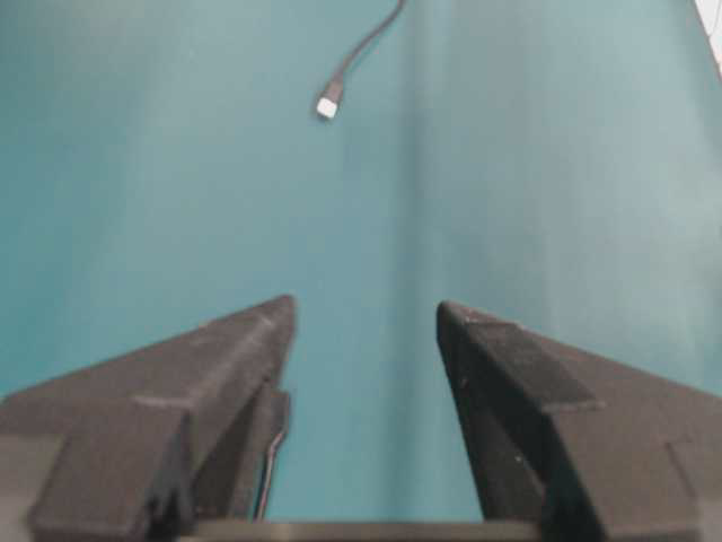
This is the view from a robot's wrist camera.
[INFO] the spot at [486, 288] depth estimate: 435 mm.
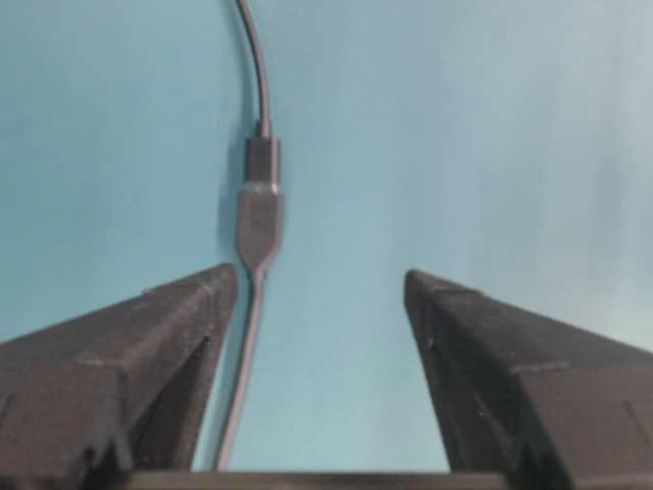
[INFO] the spot at [451, 244] depth estimate: 280 mm.
